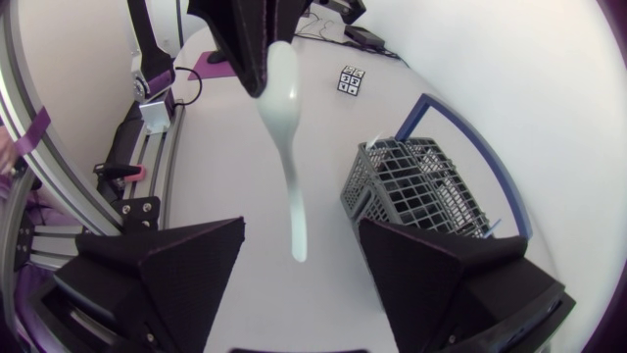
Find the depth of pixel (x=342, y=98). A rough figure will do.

It's 23 inches away.

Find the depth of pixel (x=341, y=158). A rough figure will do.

It's 17 inches away.

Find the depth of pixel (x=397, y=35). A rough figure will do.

It's 36 inches away.

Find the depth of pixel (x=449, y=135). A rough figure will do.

It's 22 inches away.

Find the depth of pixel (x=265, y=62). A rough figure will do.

It's 3 inches away.

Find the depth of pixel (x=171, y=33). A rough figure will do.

It's 81 inches away.

